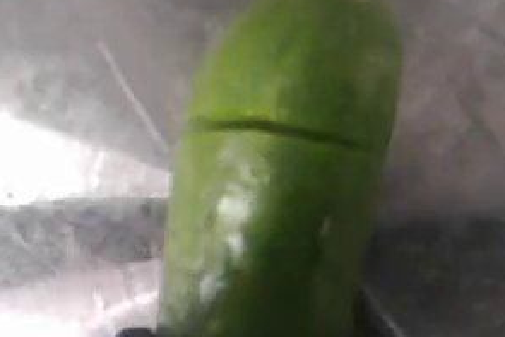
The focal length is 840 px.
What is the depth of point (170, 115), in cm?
11.6
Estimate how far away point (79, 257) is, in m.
0.120
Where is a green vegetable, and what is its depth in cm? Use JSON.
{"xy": [279, 165], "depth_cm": 9.7}
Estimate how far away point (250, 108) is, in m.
0.099
